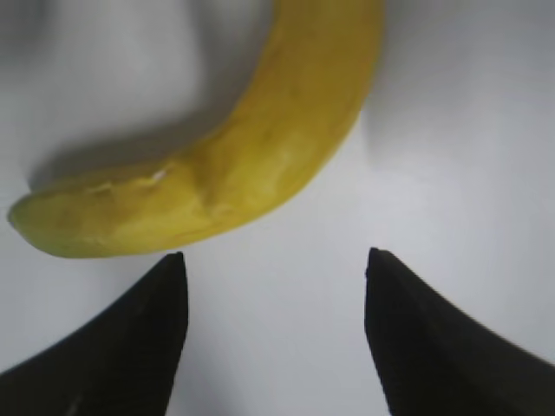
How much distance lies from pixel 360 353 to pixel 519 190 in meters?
0.112

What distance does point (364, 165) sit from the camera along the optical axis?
0.563 ft

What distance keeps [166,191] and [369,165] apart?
3.15 inches

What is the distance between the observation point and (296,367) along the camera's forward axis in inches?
9.27

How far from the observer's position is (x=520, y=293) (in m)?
0.181

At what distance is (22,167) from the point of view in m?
0.215

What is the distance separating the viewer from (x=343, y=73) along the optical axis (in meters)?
0.127

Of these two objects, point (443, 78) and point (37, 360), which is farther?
point (443, 78)

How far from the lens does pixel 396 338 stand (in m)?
0.096

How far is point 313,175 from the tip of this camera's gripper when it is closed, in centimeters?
4.3

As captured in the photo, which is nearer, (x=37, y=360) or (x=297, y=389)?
(x=37, y=360)

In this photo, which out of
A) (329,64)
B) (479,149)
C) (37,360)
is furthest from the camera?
(479,149)

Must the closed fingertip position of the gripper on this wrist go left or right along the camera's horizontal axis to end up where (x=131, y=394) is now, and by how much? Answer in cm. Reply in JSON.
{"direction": "left", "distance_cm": 2.6}

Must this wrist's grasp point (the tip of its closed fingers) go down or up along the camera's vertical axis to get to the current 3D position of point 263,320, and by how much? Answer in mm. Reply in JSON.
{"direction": "down", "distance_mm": 42}

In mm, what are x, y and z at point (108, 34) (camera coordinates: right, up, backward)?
(-68, 63, -171)

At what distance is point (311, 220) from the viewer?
18.9 centimetres

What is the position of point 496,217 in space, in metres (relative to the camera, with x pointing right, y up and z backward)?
(0.085, -0.010, -0.168)

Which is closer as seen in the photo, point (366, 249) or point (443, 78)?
point (443, 78)

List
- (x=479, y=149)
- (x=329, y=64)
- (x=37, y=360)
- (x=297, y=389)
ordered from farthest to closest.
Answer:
1. (x=297, y=389)
2. (x=479, y=149)
3. (x=329, y=64)
4. (x=37, y=360)

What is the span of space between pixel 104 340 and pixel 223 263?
13.8 centimetres

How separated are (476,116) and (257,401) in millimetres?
203

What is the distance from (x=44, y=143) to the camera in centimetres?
20.4

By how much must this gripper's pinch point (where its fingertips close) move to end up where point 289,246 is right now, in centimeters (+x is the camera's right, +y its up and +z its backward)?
(0.6, 0.0, -7.8)

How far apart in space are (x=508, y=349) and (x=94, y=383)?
0.067 metres

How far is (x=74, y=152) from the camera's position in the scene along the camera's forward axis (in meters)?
0.203

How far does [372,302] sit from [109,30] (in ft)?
0.470

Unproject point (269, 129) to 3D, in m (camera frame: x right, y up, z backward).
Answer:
(-0.003, 0.020, -0.136)
